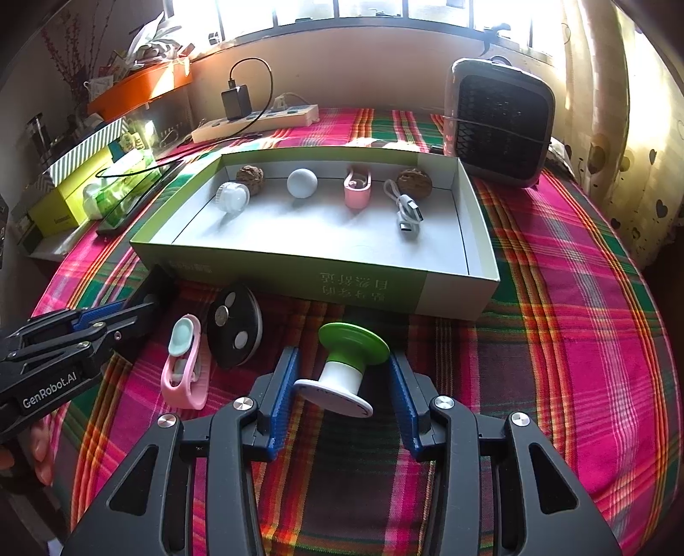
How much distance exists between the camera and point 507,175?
21.5 centimetres

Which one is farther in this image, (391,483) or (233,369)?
(233,369)

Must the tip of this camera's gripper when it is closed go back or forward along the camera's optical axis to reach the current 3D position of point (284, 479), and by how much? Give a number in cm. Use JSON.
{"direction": "back", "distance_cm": 3.7}

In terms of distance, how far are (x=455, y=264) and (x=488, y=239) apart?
38 millimetres

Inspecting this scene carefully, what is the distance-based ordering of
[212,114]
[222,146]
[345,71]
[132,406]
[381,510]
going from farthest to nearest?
1. [212,114]
2. [345,71]
3. [222,146]
4. [132,406]
5. [381,510]

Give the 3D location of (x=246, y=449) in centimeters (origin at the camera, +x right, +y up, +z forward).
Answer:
(-2.8, -4.8, 6.4)

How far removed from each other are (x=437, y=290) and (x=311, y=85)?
55.6cm

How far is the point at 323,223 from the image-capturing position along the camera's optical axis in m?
0.20

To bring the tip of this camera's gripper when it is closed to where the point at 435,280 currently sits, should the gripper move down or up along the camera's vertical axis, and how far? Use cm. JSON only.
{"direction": "up", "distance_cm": 4.0}

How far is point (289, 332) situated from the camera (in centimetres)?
14.1

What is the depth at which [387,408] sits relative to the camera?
0.11 meters

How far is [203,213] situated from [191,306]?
11.1cm

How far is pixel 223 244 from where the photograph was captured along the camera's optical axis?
0.628 feet

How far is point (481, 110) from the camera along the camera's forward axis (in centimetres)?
18.3

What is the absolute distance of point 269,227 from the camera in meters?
0.20

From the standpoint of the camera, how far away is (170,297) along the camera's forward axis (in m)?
0.16

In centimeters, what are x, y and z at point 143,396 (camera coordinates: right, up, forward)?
(-11.8, -6.6, 11.5)

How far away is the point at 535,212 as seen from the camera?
0.20 meters

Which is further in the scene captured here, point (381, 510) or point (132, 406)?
point (132, 406)

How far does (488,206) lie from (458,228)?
0.190 ft

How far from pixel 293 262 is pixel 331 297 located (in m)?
0.03

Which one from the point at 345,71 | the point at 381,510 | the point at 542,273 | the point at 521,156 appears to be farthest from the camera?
the point at 345,71

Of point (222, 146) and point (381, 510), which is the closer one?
point (381, 510)

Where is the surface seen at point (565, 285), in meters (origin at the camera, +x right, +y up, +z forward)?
(0.173, 0.001, 0.146)

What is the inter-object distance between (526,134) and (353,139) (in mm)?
223

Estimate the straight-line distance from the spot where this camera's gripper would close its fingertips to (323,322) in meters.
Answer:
0.02

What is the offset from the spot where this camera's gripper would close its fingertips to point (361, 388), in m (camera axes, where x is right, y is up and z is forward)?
(0.009, -0.012, -0.010)
